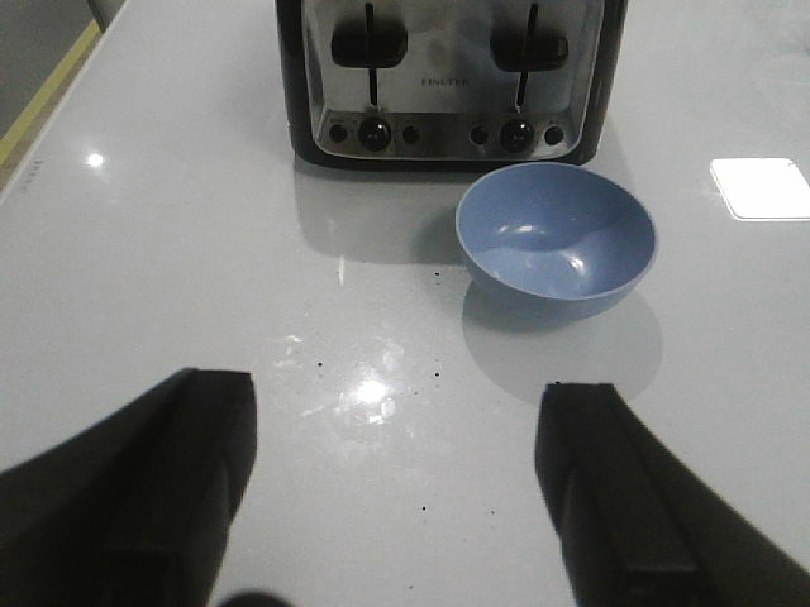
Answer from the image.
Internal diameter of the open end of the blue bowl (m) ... 0.129
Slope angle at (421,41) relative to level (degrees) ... 88
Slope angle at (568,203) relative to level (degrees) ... 63
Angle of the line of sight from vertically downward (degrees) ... 39
